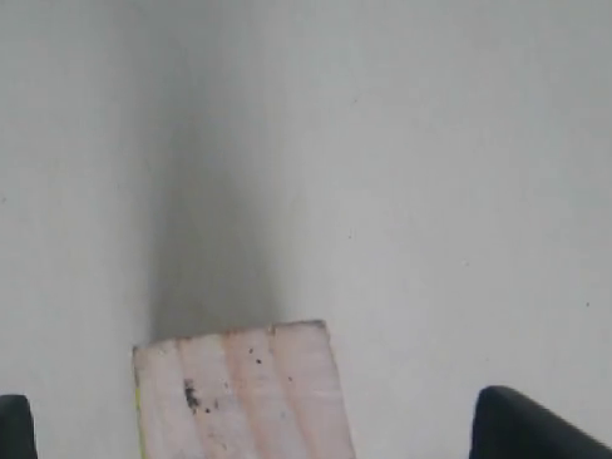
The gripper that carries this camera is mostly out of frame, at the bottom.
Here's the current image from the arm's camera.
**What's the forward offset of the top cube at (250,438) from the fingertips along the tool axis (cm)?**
about 2.1 centimeters

